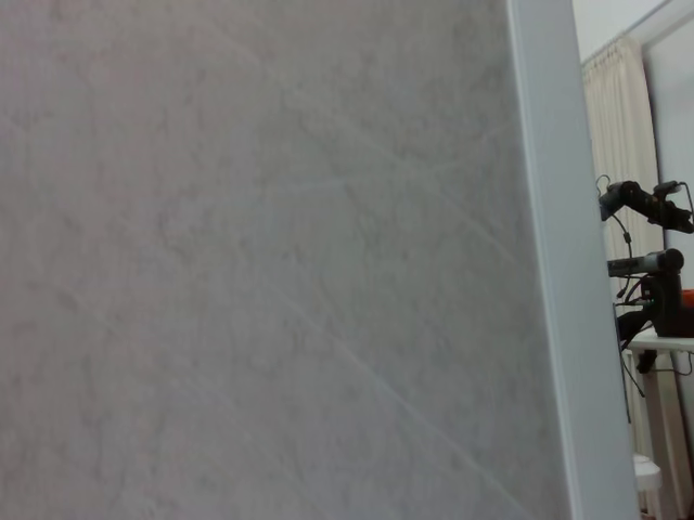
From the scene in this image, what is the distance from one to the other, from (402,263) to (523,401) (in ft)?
0.506

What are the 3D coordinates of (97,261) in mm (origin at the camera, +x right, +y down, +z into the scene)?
(-201, 0, 516)

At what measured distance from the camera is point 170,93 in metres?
0.536

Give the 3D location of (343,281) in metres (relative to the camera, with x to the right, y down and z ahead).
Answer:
(-0.009, 0.016, 0.540)

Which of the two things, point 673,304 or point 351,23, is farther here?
point 673,304

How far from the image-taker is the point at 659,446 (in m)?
2.654

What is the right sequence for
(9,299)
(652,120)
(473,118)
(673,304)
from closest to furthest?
(9,299) < (473,118) < (673,304) < (652,120)

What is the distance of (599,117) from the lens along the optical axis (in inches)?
134.41

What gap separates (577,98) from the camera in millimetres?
584

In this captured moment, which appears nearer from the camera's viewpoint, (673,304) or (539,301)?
(539,301)

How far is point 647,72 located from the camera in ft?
10.967

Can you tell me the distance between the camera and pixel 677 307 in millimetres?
1947

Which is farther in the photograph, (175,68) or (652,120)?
(652,120)

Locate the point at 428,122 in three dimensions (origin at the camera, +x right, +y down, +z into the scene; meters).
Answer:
(0.064, -0.119, 0.563)

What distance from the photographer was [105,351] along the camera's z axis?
51.1 centimetres

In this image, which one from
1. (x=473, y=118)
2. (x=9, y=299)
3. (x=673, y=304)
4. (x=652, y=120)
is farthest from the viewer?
(x=652, y=120)

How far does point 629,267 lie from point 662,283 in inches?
3.99

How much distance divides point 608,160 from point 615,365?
3000 mm

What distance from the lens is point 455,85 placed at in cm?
57.0

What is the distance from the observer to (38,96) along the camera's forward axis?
52.3cm

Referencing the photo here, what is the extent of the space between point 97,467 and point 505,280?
1.175 ft

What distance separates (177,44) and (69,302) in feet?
0.735

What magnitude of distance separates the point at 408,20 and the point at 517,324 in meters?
0.278
